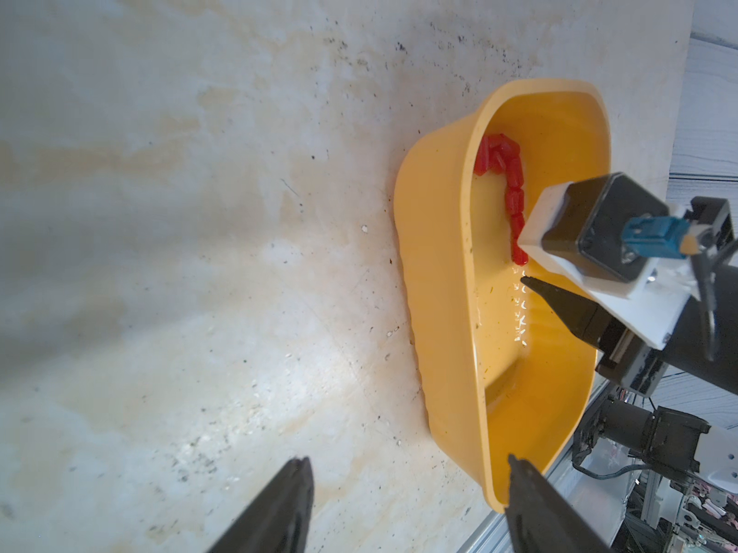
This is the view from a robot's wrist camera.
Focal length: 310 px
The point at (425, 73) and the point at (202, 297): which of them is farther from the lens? Of the point at (425, 73) and the point at (202, 297), the more remote from the camera is the point at (425, 73).
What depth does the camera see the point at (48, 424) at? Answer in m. The picture puts the point at (48, 424) at a depth of 0.11 meters.
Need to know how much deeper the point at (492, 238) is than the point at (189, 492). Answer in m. From the camera, the point at (492, 238) is more distant than the point at (189, 492) by 0.09 meters.
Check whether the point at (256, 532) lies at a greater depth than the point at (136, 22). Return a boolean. false
